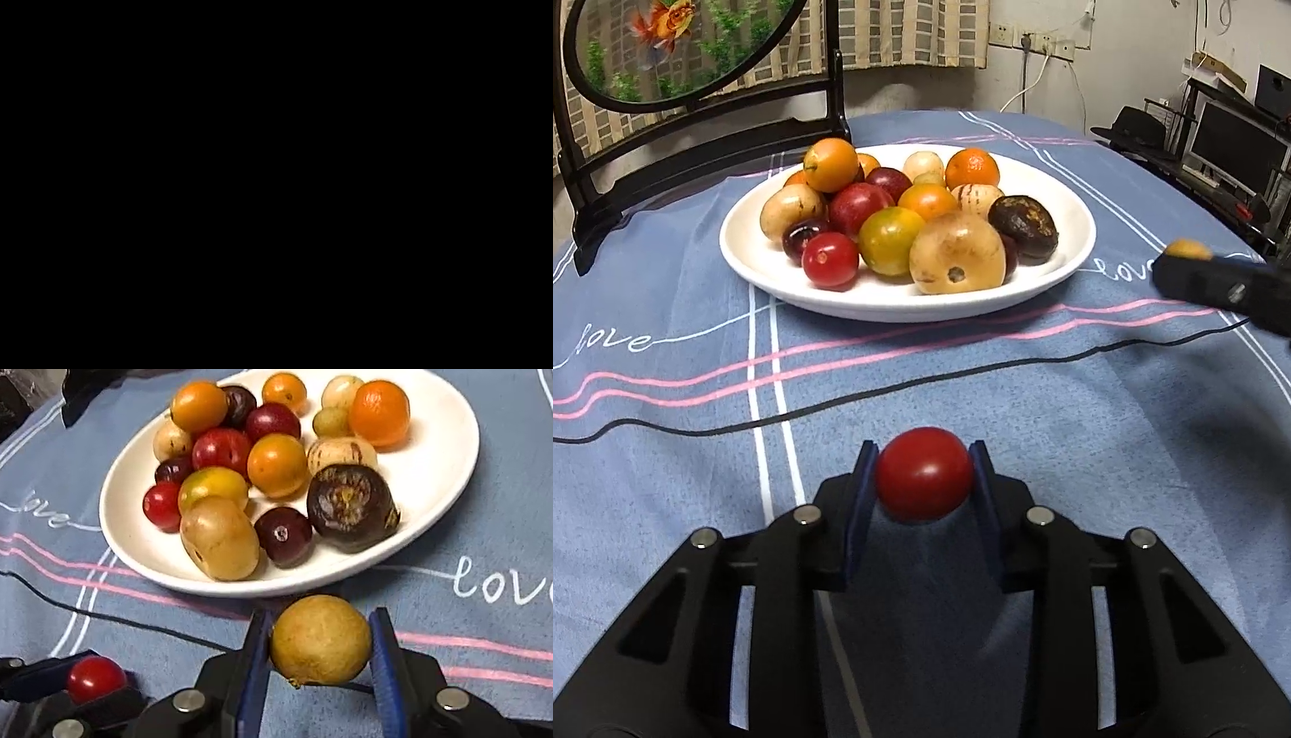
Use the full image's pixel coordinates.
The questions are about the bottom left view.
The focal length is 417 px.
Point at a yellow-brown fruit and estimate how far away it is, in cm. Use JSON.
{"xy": [320, 638], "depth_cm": 10.6}
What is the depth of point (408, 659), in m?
0.094
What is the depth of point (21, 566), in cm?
25.3
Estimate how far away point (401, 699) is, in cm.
8.0
